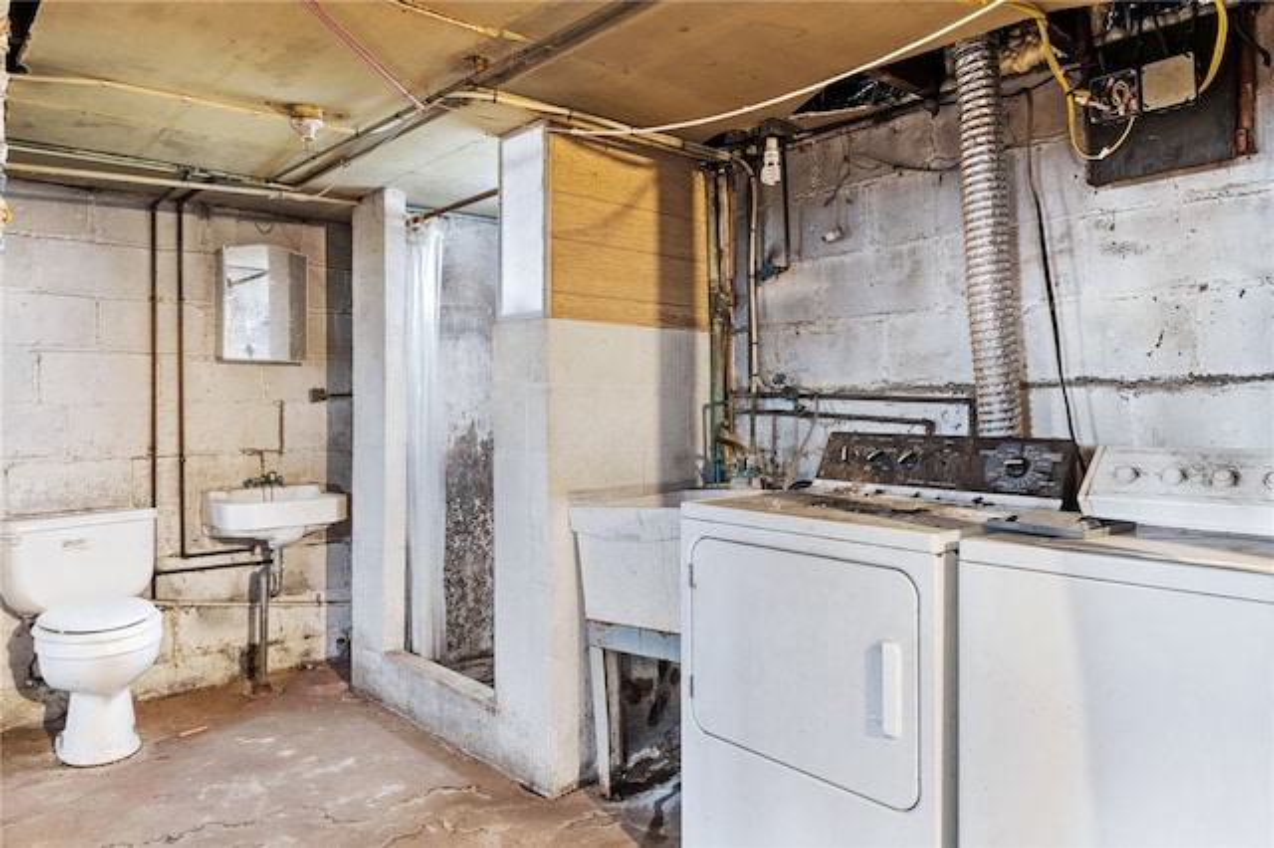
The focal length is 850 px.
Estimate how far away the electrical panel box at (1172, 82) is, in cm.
193.2
